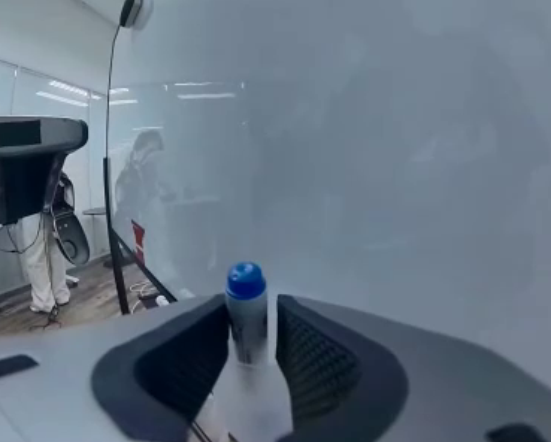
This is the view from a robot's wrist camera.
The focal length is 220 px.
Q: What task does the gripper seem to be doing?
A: Writing on a whiteboard
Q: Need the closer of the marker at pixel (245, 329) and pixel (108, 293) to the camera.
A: the marker at pixel (245, 329)
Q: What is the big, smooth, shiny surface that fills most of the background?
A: A whiteboard
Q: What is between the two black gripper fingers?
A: A marker is between the two gripper fingers.
